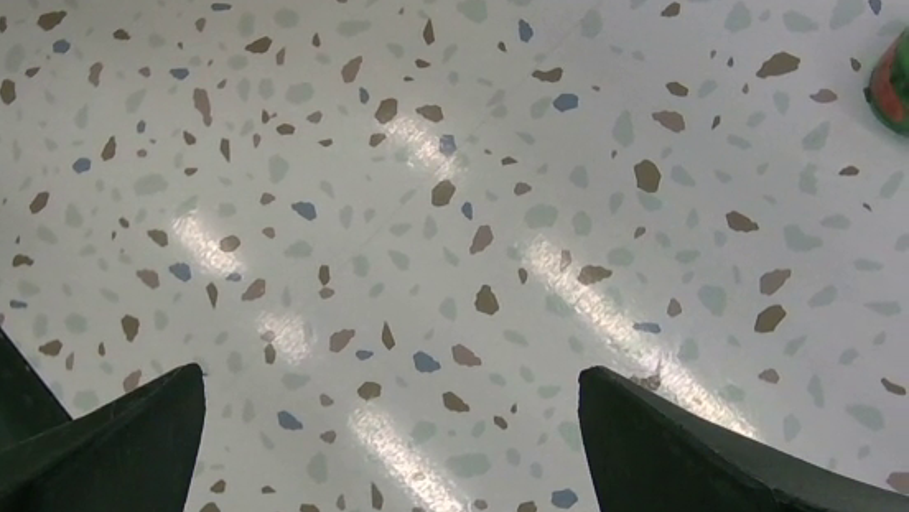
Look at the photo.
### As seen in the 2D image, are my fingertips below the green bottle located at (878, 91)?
Yep.

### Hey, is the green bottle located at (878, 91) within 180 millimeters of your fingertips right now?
Nope.

